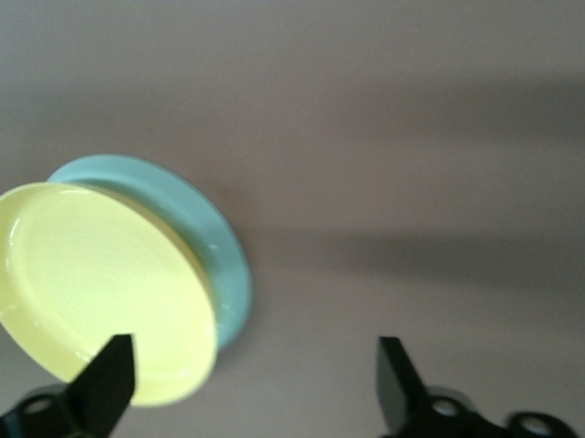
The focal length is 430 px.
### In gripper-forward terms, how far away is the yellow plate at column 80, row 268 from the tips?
About 158 millimeters

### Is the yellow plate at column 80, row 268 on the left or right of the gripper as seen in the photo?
Left

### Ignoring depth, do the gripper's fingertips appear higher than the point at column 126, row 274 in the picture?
No

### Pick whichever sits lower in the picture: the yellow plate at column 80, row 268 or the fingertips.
The fingertips

